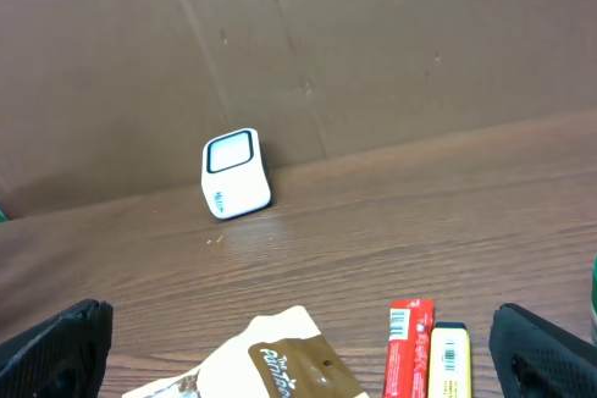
The white barcode scanner at pixel (235, 180) measures 88 mm across.
Judging by eye, the red stick pack at pixel (408, 347) is 278 mm from the camera.
The camera's distance to the white barcode scanner at pixel (235, 180) comes out to 537 mm.
